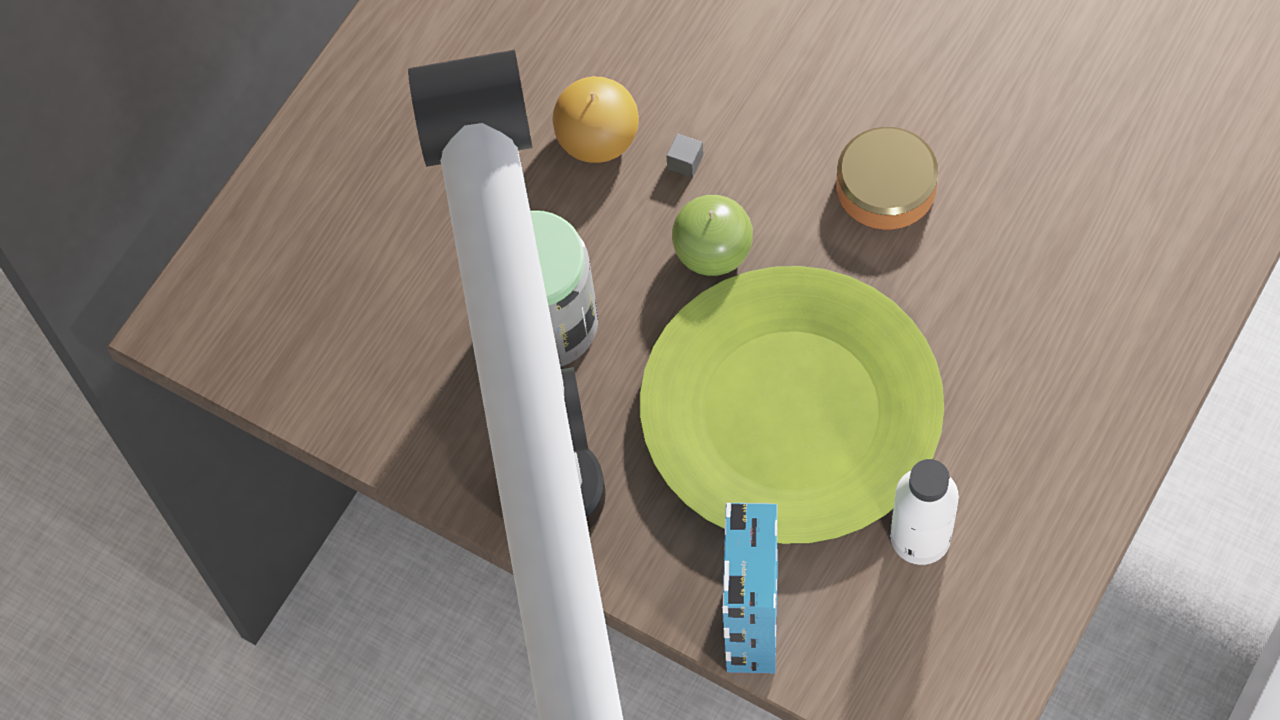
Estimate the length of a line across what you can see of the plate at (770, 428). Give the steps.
Actual size ≈ 24.4 cm
Endpoints: (702, 515), (878, 291)
Apparent size = √((878 - 702)² + (515 - 291)²) = 285 px
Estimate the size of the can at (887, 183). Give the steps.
Actual size ≈ 8.9 cm
Endpoints: (887, 127), (887, 229)
Apparent size = 229 - 127 = 102 px
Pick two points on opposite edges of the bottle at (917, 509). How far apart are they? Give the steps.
Actual size ≈ 4.6 cm
Endpoints: (894, 506), (954, 516)
Apparent size = √((954 - 894)² + (516 - 506)²) = 61 px
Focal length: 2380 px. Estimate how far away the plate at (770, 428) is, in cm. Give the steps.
Distance from the camera = focal length · actual size / apparent size = 2380 · 24.4 / 285 = 203.8 cm
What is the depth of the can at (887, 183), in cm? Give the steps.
Distance from the camera = focal length · actual size / apparent size = 2380 · 8.9 / 102 = 207.7 cm
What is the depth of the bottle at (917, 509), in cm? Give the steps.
Distance from the camera = focal length · actual size / apparent size = 2380 · 4.6 / 61 = 179.5 cm
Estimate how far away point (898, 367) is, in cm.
194.7
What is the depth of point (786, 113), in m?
2.067
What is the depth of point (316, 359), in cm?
199.2
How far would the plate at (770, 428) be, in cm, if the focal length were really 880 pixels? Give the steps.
Distance from the camera = focal length · actual size / apparent size = 880 · 24.4 / 285 = 75.3 cm
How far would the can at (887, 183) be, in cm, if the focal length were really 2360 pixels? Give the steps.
Distance from the camera = focal length · actual size / apparent size = 2360 · 8.9 / 102 = 205.9 cm
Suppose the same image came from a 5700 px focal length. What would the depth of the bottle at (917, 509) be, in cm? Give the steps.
Distance from the camera = focal length · actual size / apparent size = 5700 · 4.6 / 61 = 429.8 cm
